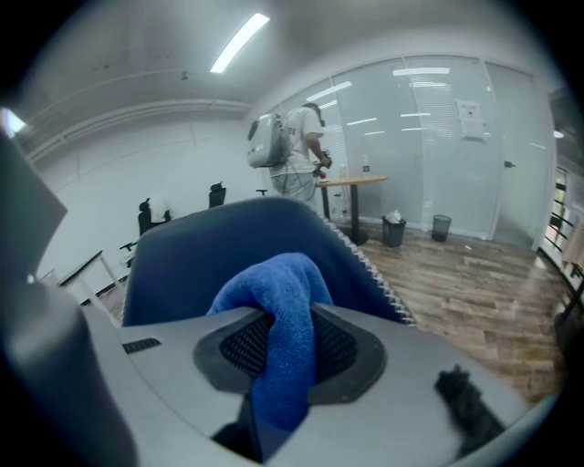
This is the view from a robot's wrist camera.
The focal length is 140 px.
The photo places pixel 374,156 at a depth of 161 centimeters.
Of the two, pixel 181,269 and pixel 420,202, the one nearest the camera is pixel 181,269.
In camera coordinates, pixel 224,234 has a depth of 13 centimeters.
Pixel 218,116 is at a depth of 245 centimeters.
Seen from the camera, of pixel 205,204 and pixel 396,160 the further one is pixel 205,204.
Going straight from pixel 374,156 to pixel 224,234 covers 220 centimeters.
